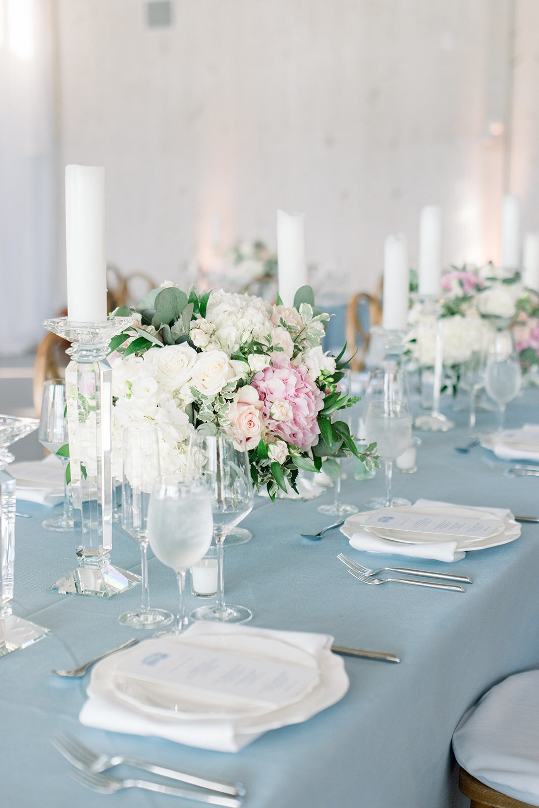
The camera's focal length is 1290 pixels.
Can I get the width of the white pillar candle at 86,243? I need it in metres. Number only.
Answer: 0.05
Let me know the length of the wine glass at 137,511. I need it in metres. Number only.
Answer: 0.24
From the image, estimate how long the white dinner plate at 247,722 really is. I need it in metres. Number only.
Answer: 0.25
